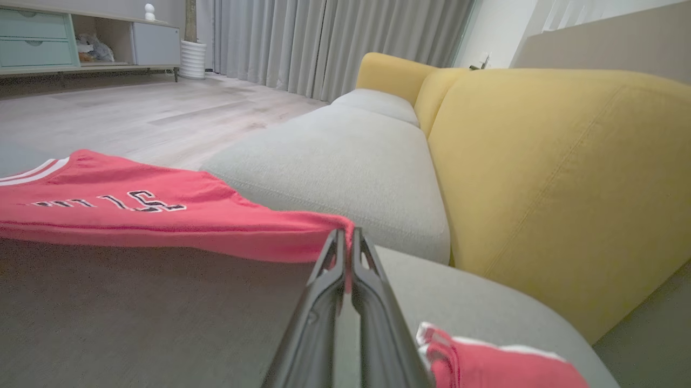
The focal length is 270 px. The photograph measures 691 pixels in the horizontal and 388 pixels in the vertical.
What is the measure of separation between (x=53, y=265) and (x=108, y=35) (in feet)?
9.275

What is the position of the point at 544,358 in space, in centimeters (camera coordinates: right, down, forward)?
(17.2, 12.4, 22.3)

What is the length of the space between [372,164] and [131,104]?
6.430 feet

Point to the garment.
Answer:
(134, 216)

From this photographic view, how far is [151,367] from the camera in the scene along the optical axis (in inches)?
6.61

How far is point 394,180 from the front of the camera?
2.027 feet

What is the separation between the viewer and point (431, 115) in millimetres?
1455

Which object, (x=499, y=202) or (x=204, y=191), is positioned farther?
(x=499, y=202)

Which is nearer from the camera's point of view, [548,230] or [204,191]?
[204,191]

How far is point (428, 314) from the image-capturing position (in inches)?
10.69

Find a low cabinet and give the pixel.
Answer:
[53,43]

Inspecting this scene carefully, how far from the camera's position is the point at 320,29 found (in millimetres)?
3051

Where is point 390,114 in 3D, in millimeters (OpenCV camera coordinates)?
(245, -557, 1461)

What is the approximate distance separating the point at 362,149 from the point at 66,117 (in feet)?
5.603

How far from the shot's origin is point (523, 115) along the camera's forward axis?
1.587 ft

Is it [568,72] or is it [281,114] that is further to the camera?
[281,114]

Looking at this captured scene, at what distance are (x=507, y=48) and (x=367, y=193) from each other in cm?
154.7

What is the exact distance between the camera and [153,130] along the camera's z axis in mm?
1444

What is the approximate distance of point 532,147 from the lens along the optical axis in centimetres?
42.5
